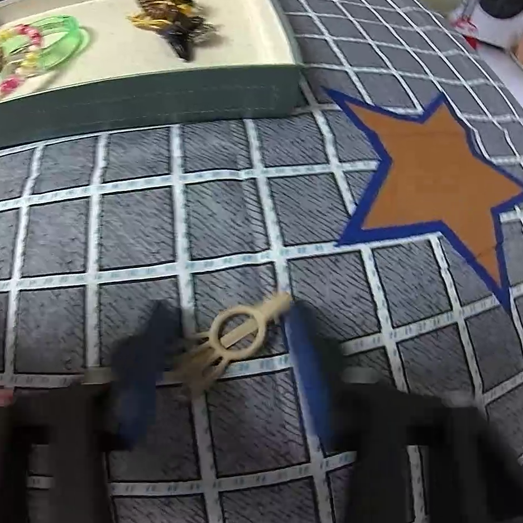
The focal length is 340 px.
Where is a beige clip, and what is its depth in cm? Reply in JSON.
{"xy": [209, 360], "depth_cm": 11.8}
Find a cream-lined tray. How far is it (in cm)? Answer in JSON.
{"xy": [129, 80], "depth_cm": 14.7}
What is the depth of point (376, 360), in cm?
11.8
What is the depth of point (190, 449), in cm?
10.3
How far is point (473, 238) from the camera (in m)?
0.145
